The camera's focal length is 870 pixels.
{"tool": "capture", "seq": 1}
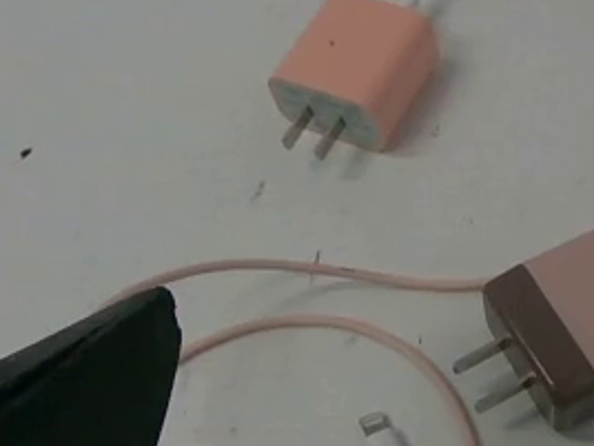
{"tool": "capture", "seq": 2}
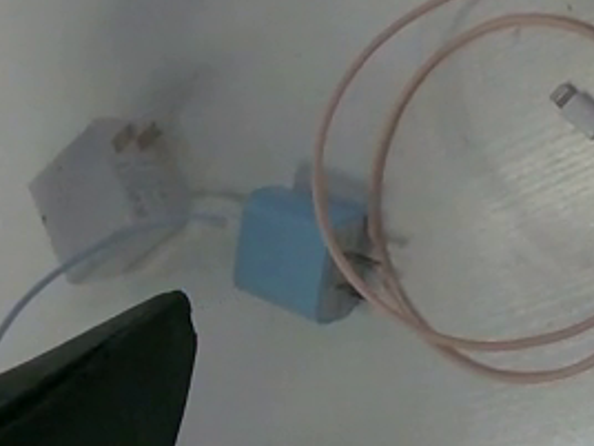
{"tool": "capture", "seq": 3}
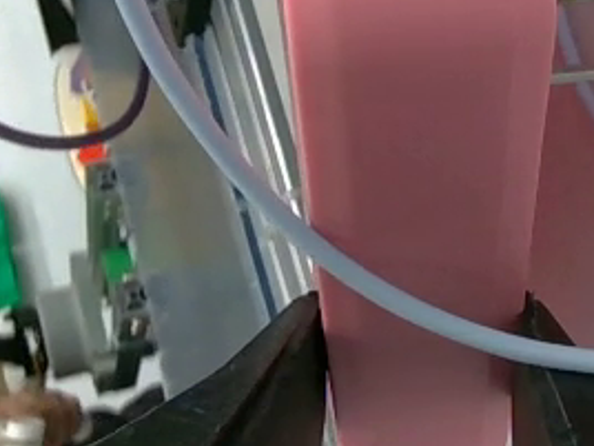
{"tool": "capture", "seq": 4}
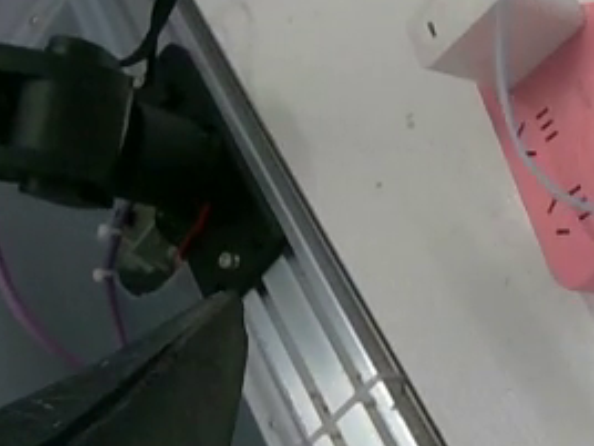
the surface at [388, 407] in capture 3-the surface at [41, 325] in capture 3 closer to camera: the surface at [388, 407] in capture 3
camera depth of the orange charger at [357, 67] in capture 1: 28.0 cm
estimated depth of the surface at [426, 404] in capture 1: 24.4 cm
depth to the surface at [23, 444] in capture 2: 9.9 cm
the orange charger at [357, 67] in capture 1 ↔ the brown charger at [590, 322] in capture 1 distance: 11.4 cm
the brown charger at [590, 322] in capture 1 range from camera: 21.4 cm
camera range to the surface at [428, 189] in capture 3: 10.7 cm
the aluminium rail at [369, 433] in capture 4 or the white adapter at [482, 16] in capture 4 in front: the white adapter
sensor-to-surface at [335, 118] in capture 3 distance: 10.0 cm
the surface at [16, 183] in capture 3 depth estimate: 241.2 cm
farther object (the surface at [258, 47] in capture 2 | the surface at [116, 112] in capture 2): the surface at [116, 112] in capture 2
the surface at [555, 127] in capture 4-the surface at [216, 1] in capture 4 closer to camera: the surface at [555, 127] in capture 4
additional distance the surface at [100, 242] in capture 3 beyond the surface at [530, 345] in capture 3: 86.6 cm
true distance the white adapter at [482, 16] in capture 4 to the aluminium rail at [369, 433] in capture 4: 23.6 cm
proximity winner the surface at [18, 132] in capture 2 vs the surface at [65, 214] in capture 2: the surface at [65, 214] in capture 2
